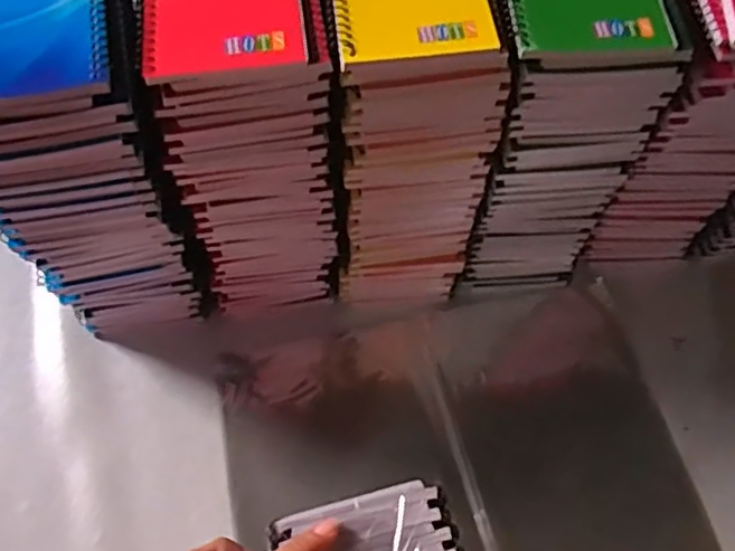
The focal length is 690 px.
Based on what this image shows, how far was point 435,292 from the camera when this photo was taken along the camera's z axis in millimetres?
555

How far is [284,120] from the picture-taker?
378mm

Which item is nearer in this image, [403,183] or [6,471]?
[403,183]

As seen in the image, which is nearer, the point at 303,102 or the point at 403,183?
the point at 303,102

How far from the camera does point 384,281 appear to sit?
1.782ft

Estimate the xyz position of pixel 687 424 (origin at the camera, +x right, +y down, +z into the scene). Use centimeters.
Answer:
(24.3, 11.3, 53.3)

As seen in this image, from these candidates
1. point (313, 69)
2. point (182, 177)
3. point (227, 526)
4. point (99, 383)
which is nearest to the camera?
point (313, 69)

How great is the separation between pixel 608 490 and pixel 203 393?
11.98 inches

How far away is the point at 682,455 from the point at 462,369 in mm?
216

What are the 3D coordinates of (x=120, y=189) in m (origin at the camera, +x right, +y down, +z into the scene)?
(-0.139, -0.048, 0.388)

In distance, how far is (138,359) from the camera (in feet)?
1.767

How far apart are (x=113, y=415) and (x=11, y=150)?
0.793ft

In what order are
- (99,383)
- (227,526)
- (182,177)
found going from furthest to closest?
(99,383) → (227,526) → (182,177)

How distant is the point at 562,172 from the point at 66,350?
394 mm

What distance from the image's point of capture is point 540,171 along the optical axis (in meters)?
0.452

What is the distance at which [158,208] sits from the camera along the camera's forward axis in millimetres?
413

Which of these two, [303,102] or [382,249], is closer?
[303,102]

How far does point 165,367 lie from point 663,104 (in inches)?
15.54

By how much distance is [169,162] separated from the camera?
0.389m

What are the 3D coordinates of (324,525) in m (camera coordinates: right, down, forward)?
(-0.022, 0.130, 0.358)

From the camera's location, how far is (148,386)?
52.7cm

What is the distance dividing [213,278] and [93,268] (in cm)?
8.9

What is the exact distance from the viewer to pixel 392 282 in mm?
544
